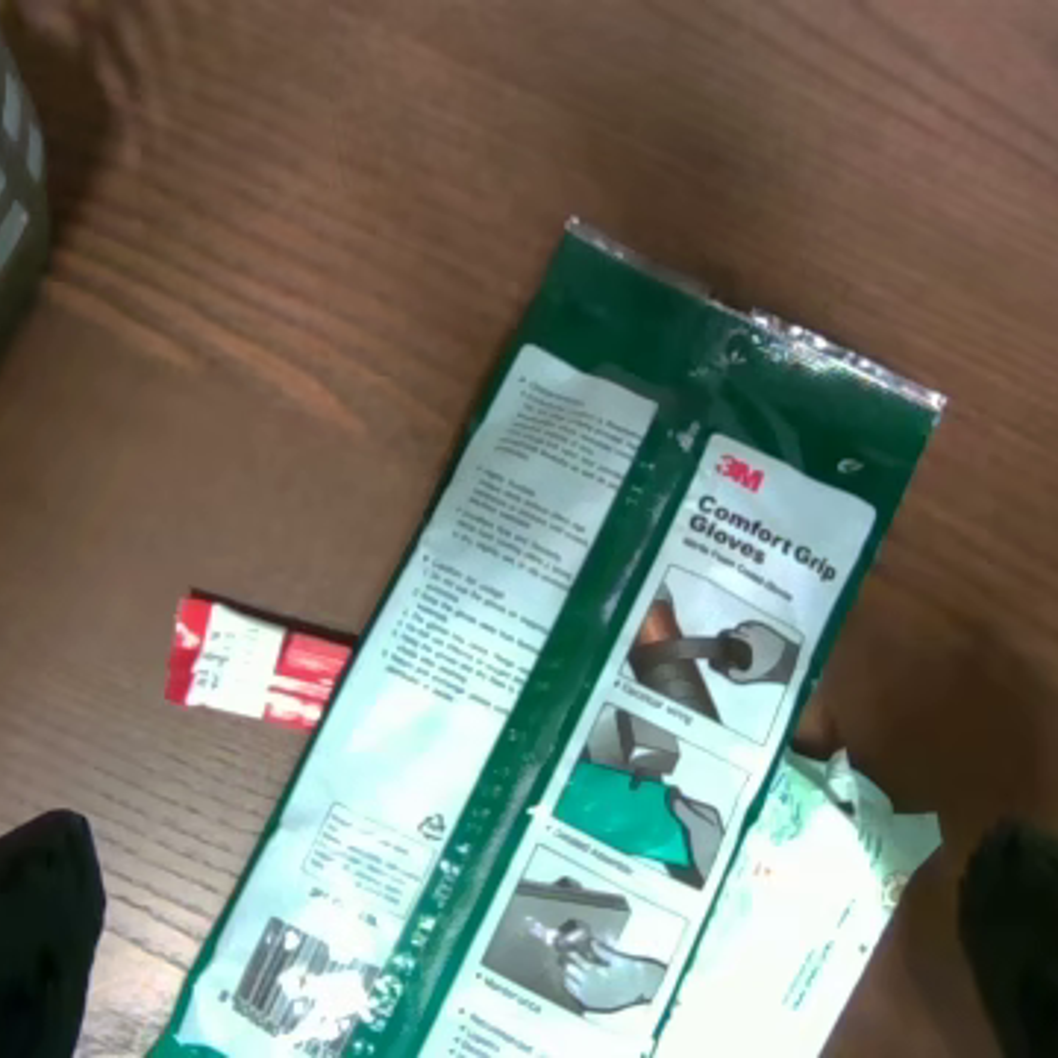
Input: From the viewpoint of the camera, is the small red packet near [260, 665] to the right or left of the white packet near [833, 853]?
Output: left
Input: Looking at the picture, would you say the green glove package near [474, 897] is left or right of the small red packet near [260, 665]?
Output: right
Input: Is the small red packet near [260, 665] over 1.7cm across? True or false?
Output: true
